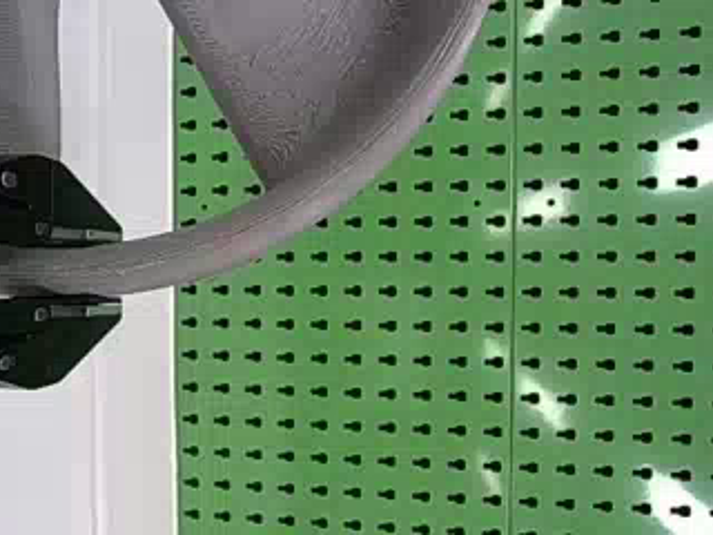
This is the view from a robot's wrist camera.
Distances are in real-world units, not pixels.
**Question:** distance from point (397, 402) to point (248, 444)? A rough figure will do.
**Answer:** The distance is about 235 mm.

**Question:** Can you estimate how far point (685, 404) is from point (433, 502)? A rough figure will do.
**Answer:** Somewhere around 372 mm.

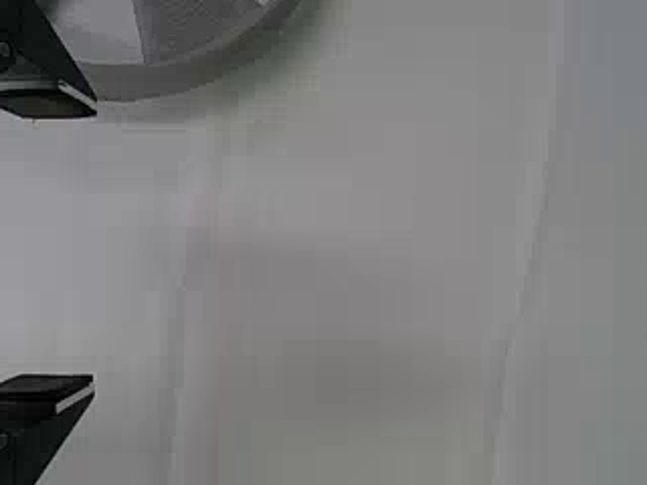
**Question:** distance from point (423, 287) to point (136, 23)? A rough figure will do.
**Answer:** The distance is about 291 mm.

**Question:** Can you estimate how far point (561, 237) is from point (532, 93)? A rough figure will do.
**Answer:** Somewhere around 129 mm.

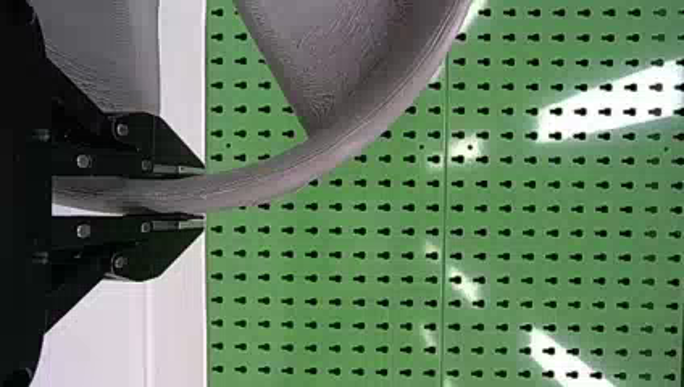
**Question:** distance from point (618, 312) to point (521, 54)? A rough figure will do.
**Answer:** The distance is about 571 mm.

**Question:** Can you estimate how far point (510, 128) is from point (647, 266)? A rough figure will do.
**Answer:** Somewhere around 405 mm.

